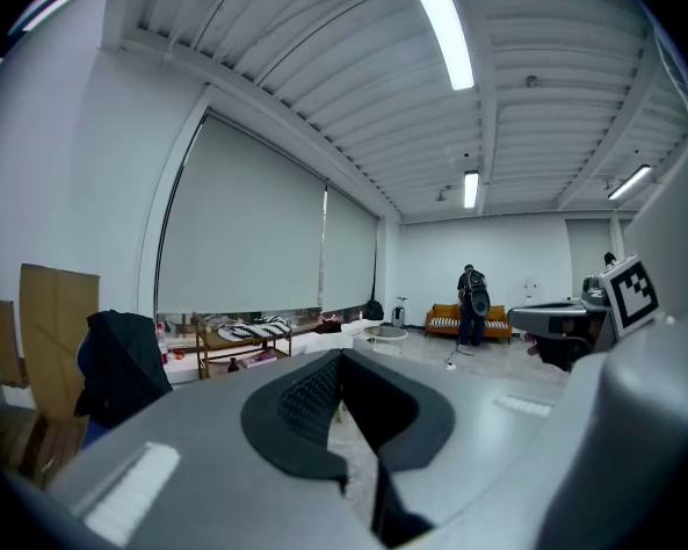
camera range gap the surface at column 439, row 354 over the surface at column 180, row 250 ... 1.50 m.
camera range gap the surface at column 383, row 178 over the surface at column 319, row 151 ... 0.91 m.
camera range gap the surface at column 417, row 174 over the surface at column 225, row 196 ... 1.28 m.
